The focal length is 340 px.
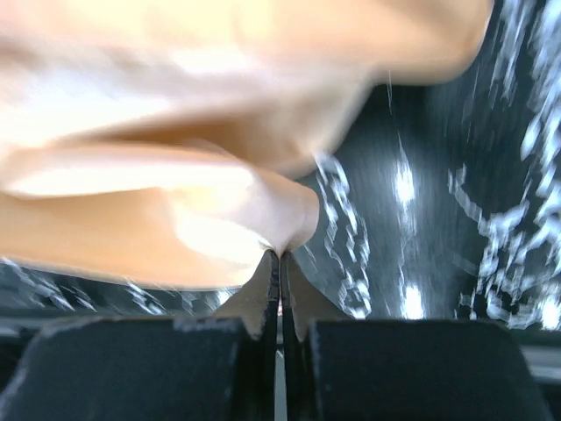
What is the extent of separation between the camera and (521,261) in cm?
22.8

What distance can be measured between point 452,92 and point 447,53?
0.024 m

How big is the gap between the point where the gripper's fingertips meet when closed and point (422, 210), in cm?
12.7

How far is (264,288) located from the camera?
0.329 ft

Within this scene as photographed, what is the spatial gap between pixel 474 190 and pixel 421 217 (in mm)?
37

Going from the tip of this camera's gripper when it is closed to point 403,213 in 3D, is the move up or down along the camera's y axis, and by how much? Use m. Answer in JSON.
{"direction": "up", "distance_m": 0.020}

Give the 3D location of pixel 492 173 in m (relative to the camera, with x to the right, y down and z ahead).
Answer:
(0.128, -0.025, 0.208)

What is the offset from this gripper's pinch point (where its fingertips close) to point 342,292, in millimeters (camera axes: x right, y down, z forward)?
(49, 44, 131)

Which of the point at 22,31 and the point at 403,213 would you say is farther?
the point at 403,213

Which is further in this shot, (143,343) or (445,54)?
(445,54)

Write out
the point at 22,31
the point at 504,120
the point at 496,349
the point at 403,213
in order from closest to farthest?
the point at 496,349 < the point at 22,31 < the point at 504,120 < the point at 403,213

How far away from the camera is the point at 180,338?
0.033m

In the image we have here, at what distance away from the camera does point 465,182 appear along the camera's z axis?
0.215m

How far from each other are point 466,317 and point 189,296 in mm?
241

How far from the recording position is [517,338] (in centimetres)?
25.6

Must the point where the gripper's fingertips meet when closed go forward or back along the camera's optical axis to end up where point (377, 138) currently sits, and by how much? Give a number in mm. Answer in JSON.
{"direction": "forward", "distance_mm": 68}

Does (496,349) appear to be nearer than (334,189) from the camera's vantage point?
Yes

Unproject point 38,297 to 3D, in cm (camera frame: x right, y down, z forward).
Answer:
(-29.3, 9.9, 40.4)

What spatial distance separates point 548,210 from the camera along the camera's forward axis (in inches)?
8.25

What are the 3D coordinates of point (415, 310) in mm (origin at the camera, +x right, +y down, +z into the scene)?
(104, 75, 268)

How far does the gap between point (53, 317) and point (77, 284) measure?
8.7 centimetres

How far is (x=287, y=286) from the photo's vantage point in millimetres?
102

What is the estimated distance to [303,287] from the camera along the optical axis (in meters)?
0.101

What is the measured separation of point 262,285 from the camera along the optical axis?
10.2 centimetres

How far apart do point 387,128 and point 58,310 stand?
42.1 centimetres

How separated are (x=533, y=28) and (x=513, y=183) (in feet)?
0.278

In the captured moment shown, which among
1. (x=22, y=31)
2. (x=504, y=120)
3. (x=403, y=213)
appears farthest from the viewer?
(x=403, y=213)
